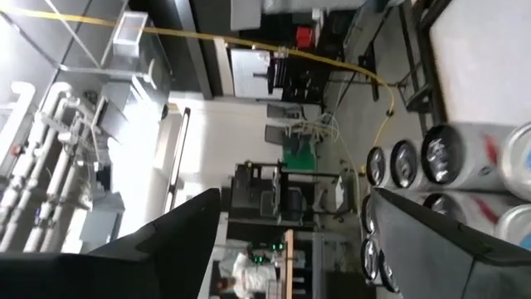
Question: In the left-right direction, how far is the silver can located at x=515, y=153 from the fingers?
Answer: The left/right displacement of the silver can located at x=515, y=153 relative to the tool tip is 161 mm right.

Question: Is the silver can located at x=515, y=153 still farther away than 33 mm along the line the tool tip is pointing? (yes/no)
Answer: Yes.

